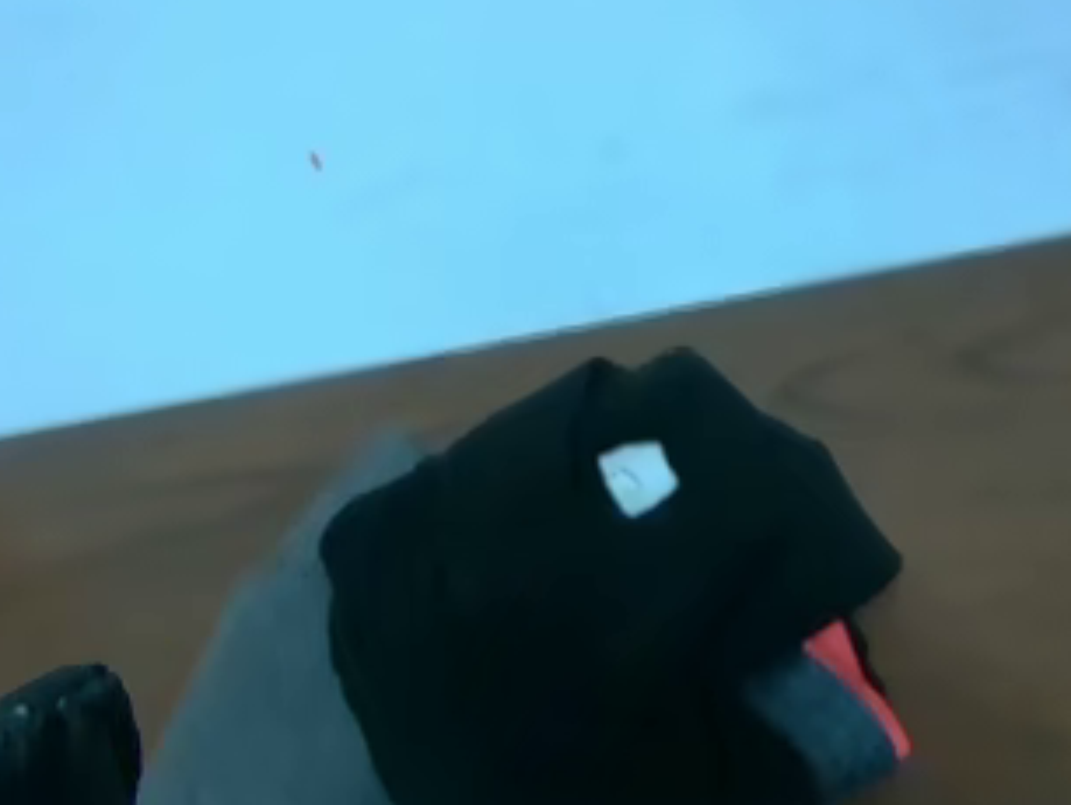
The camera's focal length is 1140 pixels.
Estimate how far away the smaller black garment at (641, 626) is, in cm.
47.4
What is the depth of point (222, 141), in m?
0.67
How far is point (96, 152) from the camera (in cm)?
66.6
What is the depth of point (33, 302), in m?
0.73
